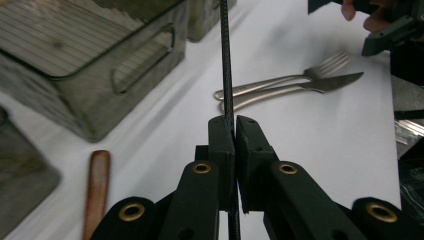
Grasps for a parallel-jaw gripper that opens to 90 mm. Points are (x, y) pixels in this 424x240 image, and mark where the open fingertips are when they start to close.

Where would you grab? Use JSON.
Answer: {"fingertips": [[321, 56], [343, 77]]}

